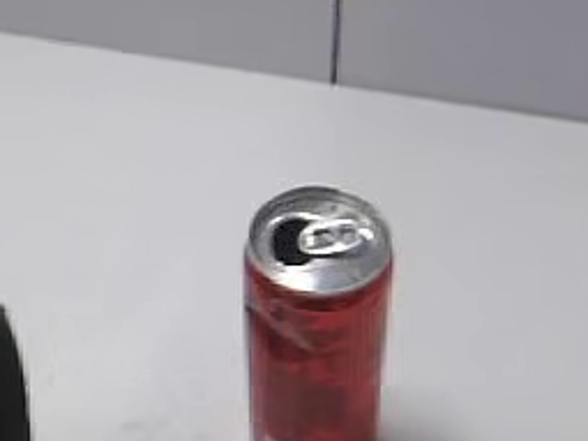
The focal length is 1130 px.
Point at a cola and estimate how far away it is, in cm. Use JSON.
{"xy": [317, 377], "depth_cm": 41.6}
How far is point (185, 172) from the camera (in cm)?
62.5
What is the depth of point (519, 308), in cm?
56.0
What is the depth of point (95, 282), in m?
0.56
